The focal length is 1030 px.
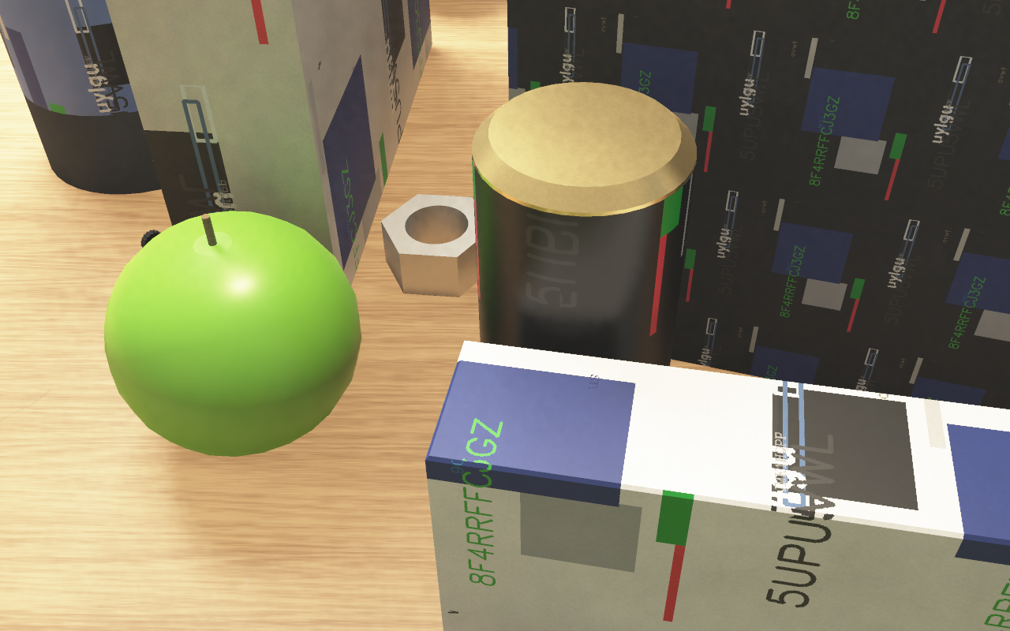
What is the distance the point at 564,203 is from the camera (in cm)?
22.3

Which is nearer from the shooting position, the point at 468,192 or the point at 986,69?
the point at 986,69

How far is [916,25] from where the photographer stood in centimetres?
26.7

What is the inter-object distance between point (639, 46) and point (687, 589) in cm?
15.2

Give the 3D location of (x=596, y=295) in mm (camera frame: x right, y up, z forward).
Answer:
(21, 5, 239)

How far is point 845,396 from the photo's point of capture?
235 mm

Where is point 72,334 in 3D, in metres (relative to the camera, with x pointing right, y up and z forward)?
(-0.164, -0.007, 0.388)

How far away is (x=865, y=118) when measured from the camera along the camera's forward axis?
0.945ft

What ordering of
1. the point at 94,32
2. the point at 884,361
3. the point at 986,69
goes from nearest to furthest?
the point at 986,69
the point at 884,361
the point at 94,32

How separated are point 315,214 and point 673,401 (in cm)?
17.5

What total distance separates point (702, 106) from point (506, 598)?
0.495 feet

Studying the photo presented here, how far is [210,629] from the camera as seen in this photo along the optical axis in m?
0.295

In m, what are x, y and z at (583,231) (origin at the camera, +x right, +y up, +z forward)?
(0.017, 0.019, 0.226)

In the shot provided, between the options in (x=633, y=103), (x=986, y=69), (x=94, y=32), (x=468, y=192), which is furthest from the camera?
(x=468, y=192)

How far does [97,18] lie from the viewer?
40.0 cm

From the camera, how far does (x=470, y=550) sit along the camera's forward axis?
0.800ft

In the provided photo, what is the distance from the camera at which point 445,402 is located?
0.236 m

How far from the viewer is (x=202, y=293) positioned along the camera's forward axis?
296mm

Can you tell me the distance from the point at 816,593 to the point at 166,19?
0.815 feet

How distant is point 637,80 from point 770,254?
72 millimetres

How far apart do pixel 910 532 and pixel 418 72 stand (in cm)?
37.2

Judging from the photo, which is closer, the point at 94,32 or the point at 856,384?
the point at 856,384
